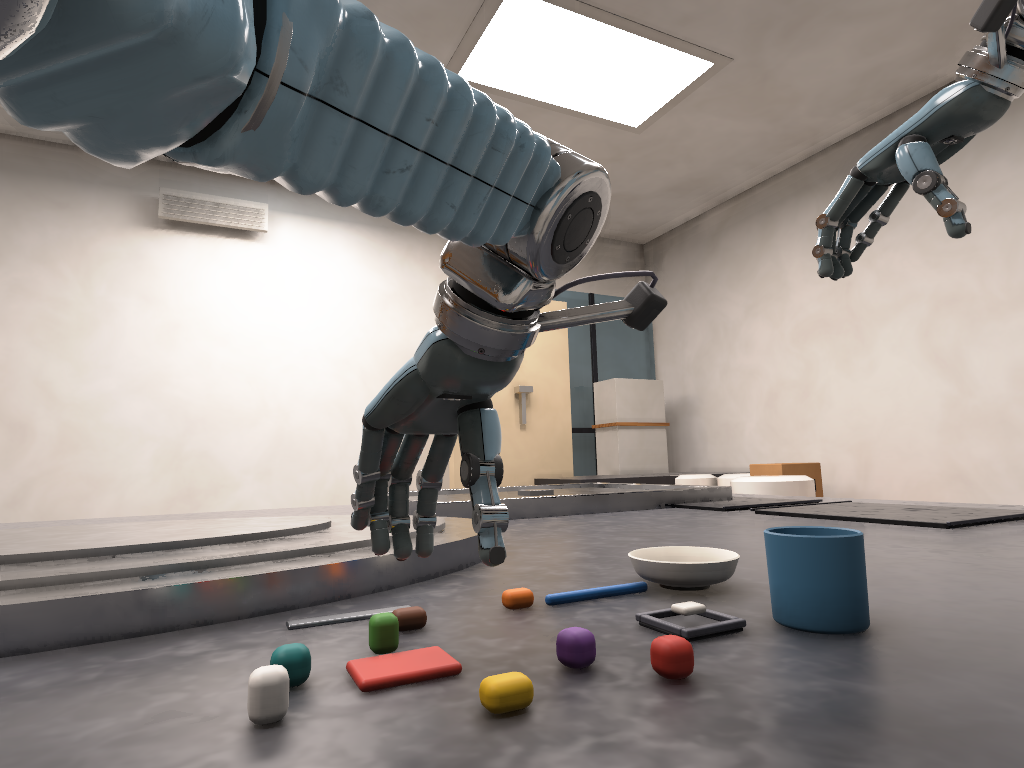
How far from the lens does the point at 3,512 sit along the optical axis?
10.246 feet

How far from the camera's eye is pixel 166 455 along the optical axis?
11.424ft

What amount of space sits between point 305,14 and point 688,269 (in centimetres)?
493.6

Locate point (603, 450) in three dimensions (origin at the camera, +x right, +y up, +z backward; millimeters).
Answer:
(683, -496, -4465)

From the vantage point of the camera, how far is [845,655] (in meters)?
0.47

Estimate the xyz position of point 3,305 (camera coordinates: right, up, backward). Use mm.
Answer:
(-2751, 425, -3236)

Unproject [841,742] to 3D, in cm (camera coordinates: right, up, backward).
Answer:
(18.2, -19.8, -33.1)

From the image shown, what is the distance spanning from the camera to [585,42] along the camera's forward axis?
272.3 centimetres

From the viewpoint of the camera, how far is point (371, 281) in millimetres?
4165

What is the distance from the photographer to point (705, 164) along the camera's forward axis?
3.90 meters

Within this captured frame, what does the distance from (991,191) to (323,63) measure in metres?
3.75

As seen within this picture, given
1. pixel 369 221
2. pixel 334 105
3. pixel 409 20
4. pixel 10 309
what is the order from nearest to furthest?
pixel 334 105 < pixel 409 20 < pixel 10 309 < pixel 369 221

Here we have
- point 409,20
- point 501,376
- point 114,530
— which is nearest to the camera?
point 501,376

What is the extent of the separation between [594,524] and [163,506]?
2.96 meters

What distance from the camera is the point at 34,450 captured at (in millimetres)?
3214

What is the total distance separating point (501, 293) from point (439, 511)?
4.468 ft

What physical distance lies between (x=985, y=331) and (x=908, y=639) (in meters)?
3.15

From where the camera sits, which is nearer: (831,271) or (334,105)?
(334,105)

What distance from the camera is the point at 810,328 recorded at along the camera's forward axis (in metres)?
3.79

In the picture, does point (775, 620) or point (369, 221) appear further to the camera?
point (369, 221)

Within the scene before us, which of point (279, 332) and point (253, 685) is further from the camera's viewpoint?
point (279, 332)

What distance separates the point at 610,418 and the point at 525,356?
2.937ft

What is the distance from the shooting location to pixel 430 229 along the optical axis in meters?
0.24
